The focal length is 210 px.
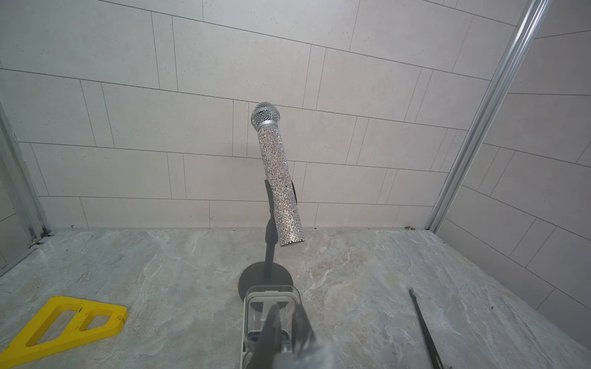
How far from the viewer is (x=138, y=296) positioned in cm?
37.2

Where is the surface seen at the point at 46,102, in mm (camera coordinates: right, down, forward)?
(-483, -173, 416)

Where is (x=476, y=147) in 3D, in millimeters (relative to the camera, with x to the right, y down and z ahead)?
(578, -132, 631)

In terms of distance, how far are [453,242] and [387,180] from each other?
0.310m

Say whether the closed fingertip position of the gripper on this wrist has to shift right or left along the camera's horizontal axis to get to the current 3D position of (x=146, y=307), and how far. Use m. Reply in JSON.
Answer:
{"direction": "left", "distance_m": 0.243}

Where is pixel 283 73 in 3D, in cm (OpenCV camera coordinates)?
(-1.0, -26.0, 47.8)

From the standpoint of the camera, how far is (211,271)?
1.452 ft

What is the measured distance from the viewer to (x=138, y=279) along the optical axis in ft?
1.322

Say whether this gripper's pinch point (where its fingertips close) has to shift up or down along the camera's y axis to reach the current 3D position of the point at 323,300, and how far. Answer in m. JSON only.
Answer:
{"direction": "down", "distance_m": 0.150}

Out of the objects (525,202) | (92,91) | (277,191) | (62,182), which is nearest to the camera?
(277,191)

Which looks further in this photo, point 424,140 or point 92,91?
point 424,140

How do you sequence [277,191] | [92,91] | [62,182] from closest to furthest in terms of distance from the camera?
[277,191] < [92,91] < [62,182]

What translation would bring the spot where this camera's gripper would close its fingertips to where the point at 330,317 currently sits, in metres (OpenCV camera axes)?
(0.080, 0.164, 0.287)

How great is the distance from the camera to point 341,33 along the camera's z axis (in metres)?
0.467

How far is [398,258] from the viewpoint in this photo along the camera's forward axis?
1.834 feet

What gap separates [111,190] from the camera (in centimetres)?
50.7

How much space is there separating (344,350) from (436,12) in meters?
0.705

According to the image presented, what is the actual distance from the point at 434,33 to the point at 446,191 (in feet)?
1.455

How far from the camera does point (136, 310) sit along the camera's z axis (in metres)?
0.350

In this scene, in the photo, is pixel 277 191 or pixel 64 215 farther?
pixel 64 215

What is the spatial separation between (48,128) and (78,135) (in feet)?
0.165

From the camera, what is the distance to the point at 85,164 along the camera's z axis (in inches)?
18.61

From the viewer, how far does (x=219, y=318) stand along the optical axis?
355mm

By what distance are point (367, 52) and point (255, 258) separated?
0.533 m

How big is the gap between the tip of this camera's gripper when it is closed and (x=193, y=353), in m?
0.303

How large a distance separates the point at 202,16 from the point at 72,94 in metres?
0.302

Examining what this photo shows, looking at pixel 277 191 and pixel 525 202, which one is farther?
pixel 525 202
